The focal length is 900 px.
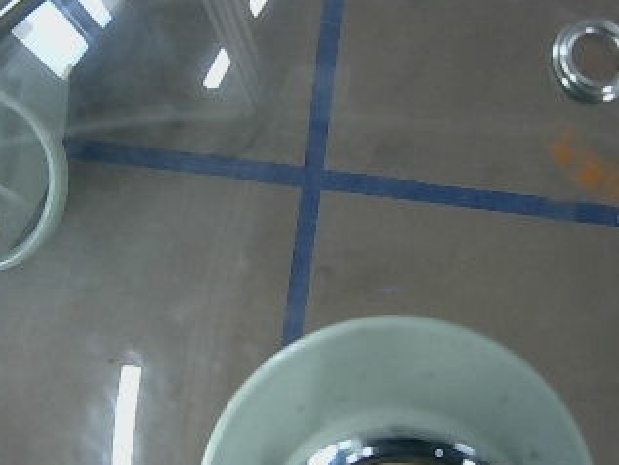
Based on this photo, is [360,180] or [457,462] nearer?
[457,462]

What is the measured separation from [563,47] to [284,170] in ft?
0.673

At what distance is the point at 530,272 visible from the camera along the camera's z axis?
1.479 ft

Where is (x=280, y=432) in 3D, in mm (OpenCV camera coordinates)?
(-5, 34, 155)

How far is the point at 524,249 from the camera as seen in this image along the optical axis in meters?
0.448

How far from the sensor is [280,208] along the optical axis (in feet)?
1.439

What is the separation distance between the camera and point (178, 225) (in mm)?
424

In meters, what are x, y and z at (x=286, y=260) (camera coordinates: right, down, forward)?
(-0.012, 0.014, 0.446)

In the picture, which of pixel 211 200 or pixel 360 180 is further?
pixel 360 180

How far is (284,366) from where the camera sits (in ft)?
0.517

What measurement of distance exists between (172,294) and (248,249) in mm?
47

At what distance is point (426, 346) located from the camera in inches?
6.22

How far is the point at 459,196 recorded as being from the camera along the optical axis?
0.443 metres

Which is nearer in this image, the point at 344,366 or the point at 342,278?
the point at 344,366

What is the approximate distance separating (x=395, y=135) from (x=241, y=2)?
0.621 ft

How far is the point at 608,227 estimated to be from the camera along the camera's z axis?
44.9cm

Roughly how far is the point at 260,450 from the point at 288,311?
0.292 metres
